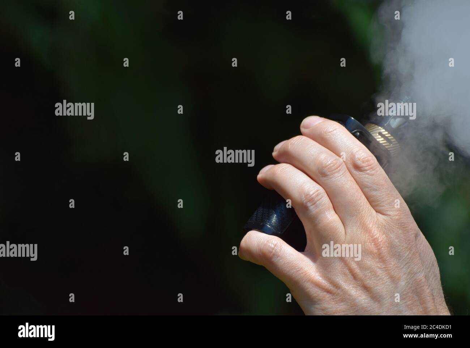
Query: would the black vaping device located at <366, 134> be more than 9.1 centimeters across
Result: no
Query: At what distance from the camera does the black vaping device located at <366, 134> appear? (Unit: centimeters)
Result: 38.1 centimeters
